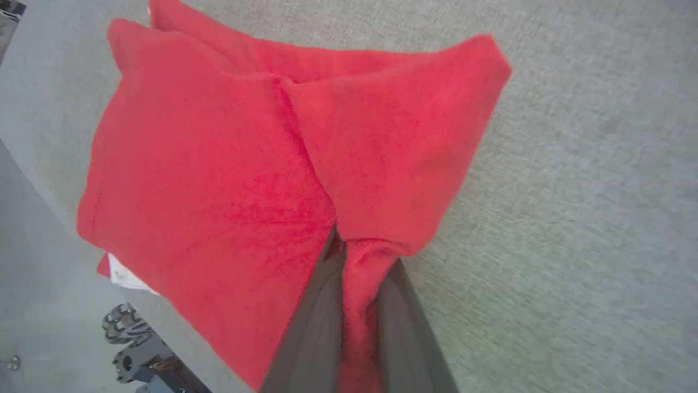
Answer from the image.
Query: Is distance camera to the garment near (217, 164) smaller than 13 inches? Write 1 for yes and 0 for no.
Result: 1
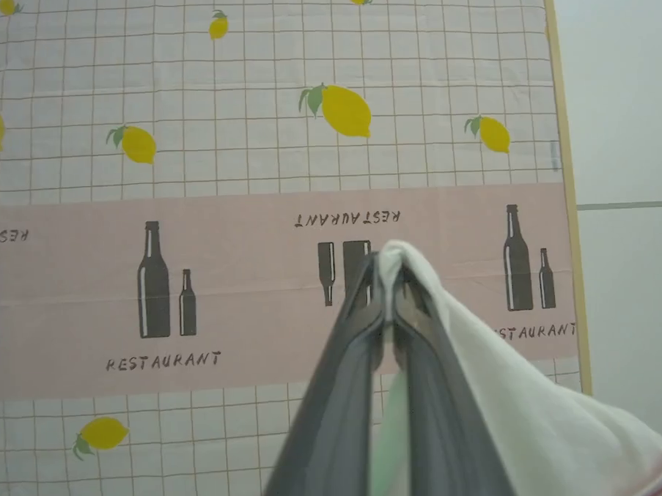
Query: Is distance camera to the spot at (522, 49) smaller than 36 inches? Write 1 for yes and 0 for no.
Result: 1
